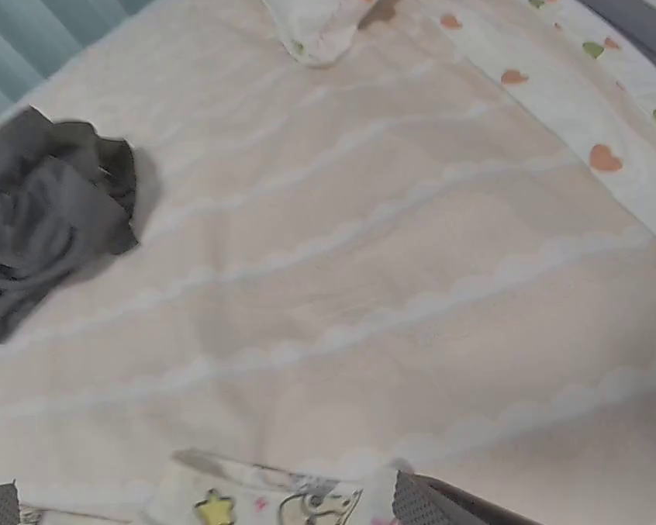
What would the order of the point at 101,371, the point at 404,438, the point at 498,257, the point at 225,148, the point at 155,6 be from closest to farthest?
the point at 404,438
the point at 498,257
the point at 101,371
the point at 225,148
the point at 155,6

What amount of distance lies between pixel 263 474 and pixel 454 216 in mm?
198

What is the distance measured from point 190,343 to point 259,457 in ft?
0.317

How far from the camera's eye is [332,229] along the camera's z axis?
11.65 inches

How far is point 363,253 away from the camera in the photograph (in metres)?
0.278

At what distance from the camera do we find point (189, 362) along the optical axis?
26.0cm

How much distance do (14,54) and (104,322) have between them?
4.407 feet

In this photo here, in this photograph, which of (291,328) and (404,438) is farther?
(291,328)

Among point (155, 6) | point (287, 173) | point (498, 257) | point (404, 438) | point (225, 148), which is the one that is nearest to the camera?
point (404, 438)

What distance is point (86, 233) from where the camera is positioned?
1.030 ft

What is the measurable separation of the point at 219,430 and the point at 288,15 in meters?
0.451

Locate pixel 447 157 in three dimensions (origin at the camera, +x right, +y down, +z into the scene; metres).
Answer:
(0.088, -0.075, 0.295)

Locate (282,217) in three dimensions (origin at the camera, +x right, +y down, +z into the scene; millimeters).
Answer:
(-34, -35, 316)

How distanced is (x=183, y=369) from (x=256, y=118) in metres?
0.265

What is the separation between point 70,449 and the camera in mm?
241

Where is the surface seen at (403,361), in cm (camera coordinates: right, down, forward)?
(4.4, 5.5, 23.1)

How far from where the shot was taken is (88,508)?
21.4 cm

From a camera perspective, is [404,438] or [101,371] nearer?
[404,438]

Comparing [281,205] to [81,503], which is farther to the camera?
[281,205]

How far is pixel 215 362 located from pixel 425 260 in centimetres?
15.0

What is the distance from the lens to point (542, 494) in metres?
0.176

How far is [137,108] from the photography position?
1.681 feet

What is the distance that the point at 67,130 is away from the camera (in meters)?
0.402
